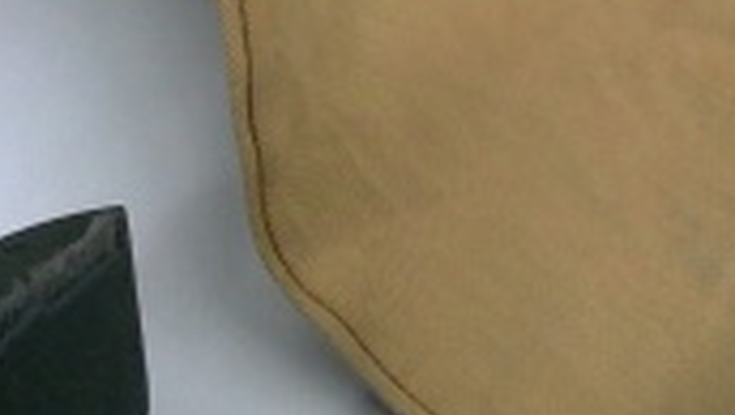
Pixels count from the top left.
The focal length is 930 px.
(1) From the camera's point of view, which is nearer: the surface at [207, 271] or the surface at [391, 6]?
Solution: the surface at [207, 271]
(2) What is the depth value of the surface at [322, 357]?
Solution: around 137 mm
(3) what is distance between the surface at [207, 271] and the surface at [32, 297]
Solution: around 70 mm
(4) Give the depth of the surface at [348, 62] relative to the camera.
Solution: around 161 mm
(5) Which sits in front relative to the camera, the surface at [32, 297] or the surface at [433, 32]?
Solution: the surface at [32, 297]
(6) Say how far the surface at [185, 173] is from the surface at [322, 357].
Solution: around 38 mm
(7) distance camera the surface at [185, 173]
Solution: around 153 mm
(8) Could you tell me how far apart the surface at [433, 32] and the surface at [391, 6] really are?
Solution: around 9 mm
